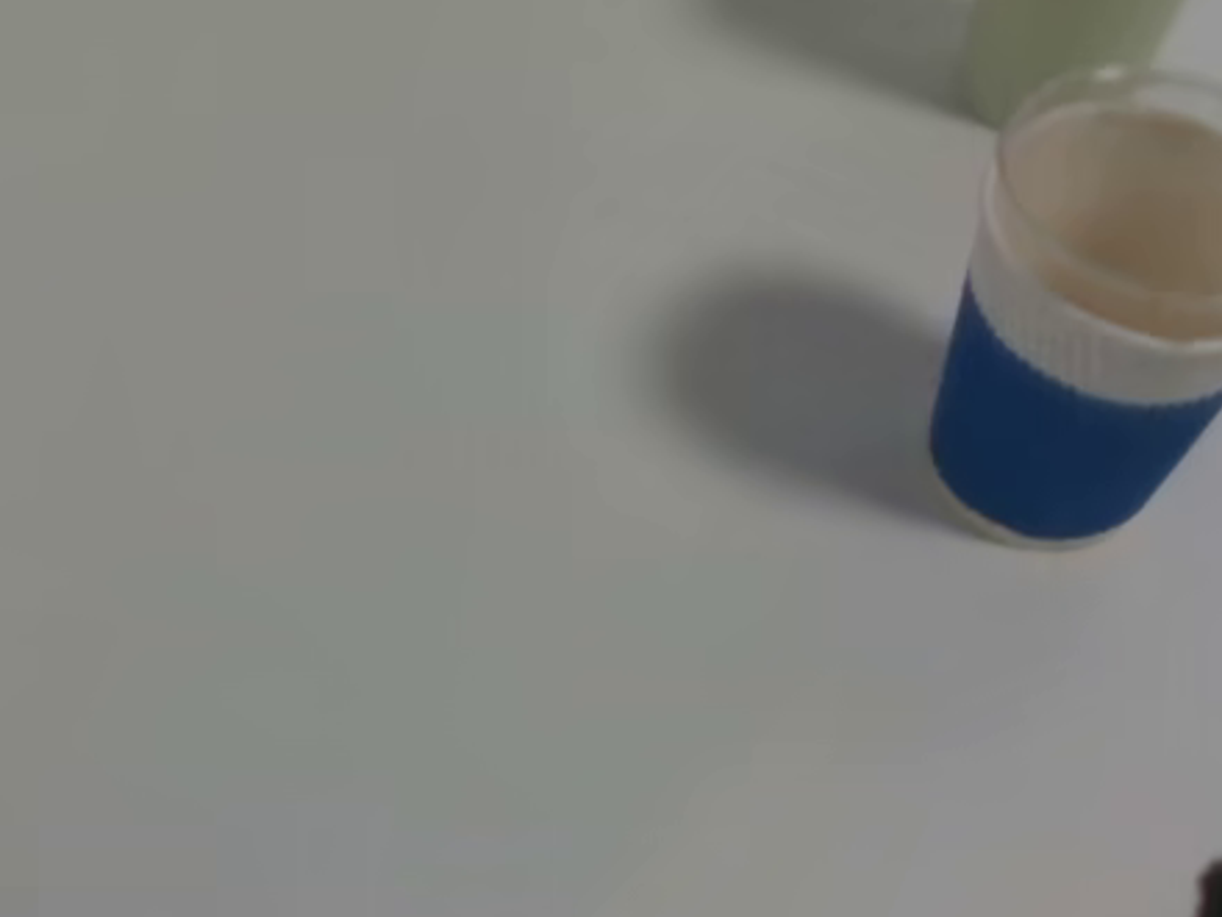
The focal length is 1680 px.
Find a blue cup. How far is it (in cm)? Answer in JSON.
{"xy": [1120, 312], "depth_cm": 33.8}
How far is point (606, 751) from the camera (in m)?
0.383
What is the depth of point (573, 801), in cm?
37.6
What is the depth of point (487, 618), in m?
0.403
